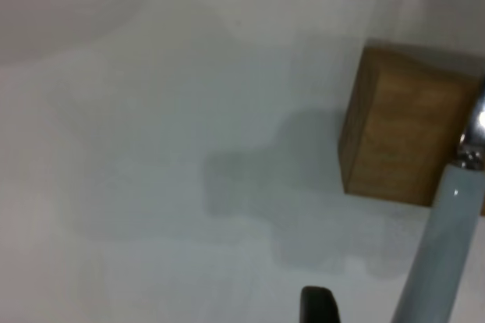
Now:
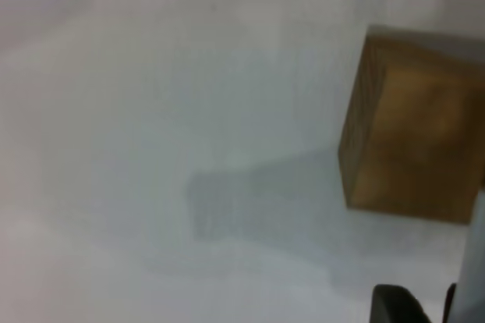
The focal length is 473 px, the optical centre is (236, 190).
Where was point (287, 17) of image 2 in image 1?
[292, 30]
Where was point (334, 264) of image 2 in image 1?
[331, 255]
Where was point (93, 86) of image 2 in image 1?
[117, 89]
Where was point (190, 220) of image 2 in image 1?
[200, 213]
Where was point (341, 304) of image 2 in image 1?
[337, 294]
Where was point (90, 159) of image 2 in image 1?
[110, 155]
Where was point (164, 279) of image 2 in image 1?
[173, 268]
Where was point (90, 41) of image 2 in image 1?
[115, 48]
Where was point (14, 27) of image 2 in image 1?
[47, 34]
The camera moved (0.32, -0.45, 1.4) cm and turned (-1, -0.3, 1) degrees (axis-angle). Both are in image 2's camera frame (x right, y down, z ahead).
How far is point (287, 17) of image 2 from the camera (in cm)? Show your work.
Same point in image 1: (292, 30)
Lens distortion: small
Corrected for the turn = (292, 30) rotated by (1, 0.3, -1) degrees = (292, 20)
Parallax in x = 292 - 287 = 5 px, too small to triangulate
Depth ~ 11.8 cm
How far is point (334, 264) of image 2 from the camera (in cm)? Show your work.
Same point in image 1: (331, 255)
Lens distortion: small
Corrected for the turn = (331, 255) rotated by (1, 0.3, -1) degrees = (334, 245)
Parallax in y = 245 - 264 = -19 px
Pixels from centre = 245 - 190 = 55 px
Depth = (focal length * move down - pixels from centre * move ahead) / parallax = (473 * (-0.45) - 55 * 1.4) / (-19) = (-212.85 - 77) / (-19) = -289.85 / (-19) = 15.3 cm
